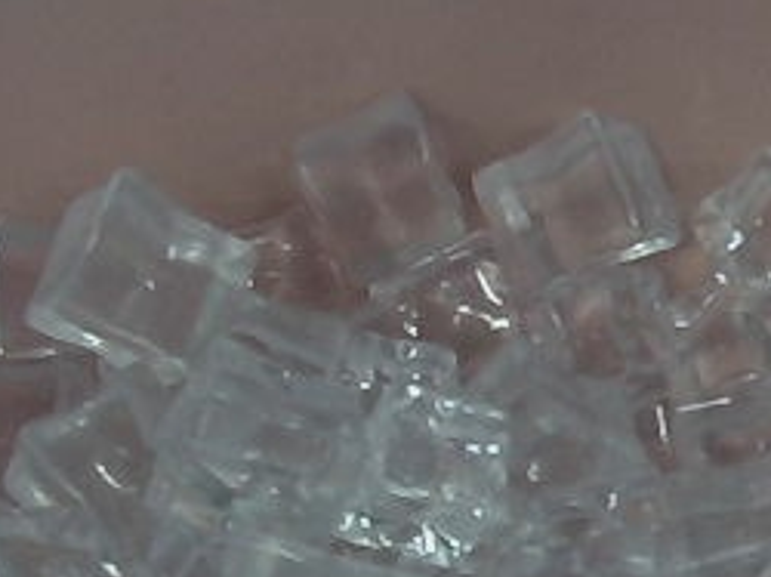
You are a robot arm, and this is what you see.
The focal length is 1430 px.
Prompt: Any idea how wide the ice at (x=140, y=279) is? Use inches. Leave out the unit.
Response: 1.0

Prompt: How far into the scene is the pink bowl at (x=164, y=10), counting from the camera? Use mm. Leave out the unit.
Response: 218

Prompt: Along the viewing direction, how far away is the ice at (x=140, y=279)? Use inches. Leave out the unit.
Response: 8.2

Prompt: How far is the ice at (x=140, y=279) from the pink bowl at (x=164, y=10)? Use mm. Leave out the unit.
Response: 43

